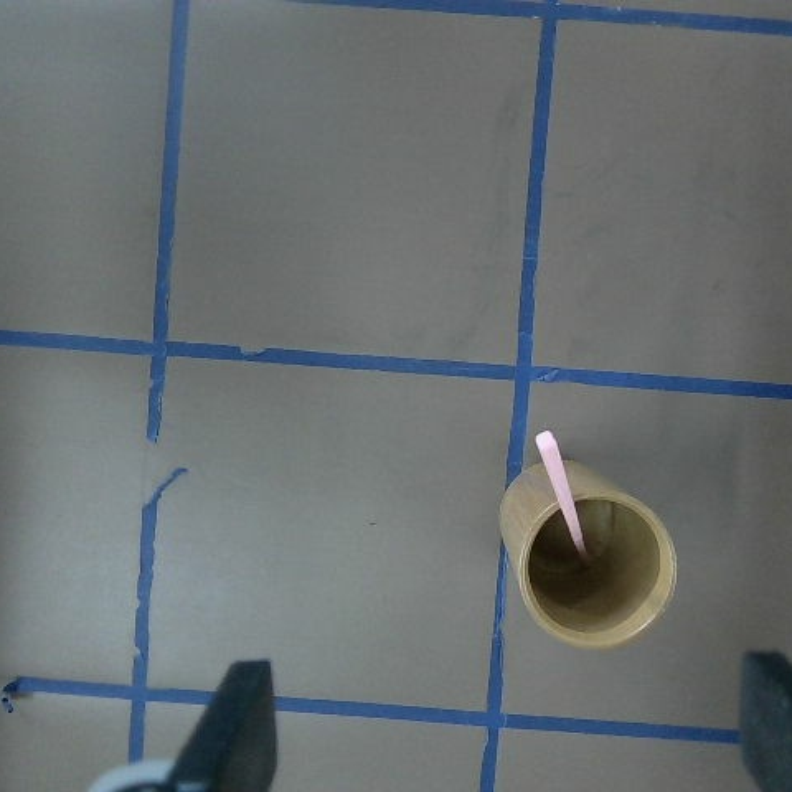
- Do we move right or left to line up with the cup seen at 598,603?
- My answer: right.
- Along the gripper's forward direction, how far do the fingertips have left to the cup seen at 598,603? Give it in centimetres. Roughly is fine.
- Around 27 centimetres to go.
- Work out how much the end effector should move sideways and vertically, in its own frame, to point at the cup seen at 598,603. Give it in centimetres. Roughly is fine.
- Move 7 centimetres right and 9 centimetres down.
